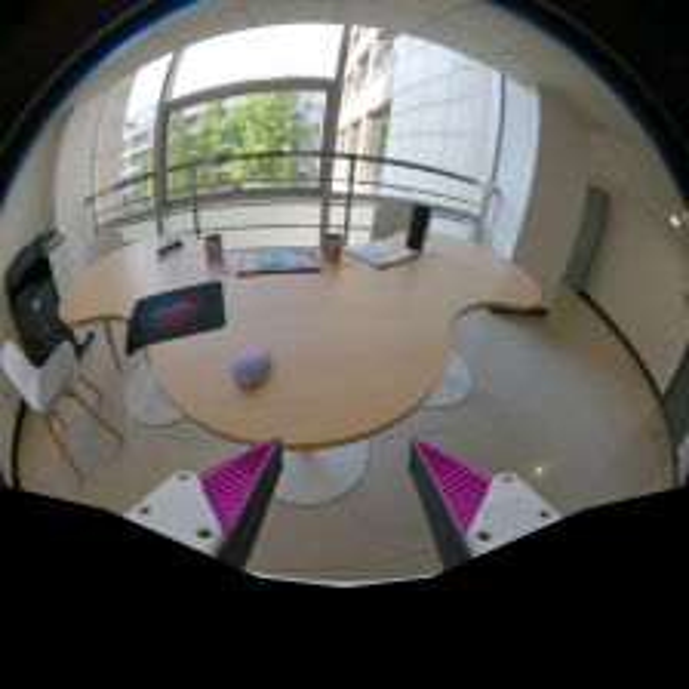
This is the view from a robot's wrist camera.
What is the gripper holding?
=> The gripper is open and holding nothing.
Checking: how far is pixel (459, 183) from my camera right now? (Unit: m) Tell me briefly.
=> Roughly 2.0 metres.
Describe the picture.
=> A gripper with open jaws faces a curved wooden table with a few items on it, in a bright room with large windows and a tree outside.
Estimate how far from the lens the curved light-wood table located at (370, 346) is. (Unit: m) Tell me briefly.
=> It's 0.6 metres away.
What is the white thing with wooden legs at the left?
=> It is a chair.
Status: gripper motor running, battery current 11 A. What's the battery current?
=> 11 A
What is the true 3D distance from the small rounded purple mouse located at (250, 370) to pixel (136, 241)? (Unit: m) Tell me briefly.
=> About 2.6 metres apart.
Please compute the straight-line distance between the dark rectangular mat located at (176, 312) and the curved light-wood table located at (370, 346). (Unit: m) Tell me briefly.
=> It's about 0.5 metres.
